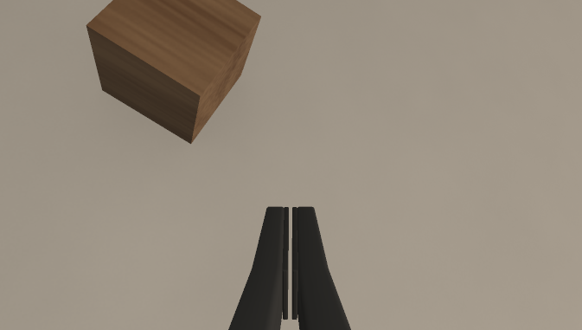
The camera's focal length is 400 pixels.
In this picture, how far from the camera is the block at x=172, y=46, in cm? Approximately 11.3 cm.
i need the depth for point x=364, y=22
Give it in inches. 7.3 in or so.
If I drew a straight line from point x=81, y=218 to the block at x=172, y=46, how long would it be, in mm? Estimated: 59 mm.
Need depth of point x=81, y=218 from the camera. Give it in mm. About 124 mm.
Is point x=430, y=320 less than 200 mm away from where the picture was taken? Yes.
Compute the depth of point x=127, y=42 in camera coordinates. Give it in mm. Roughly 109 mm.
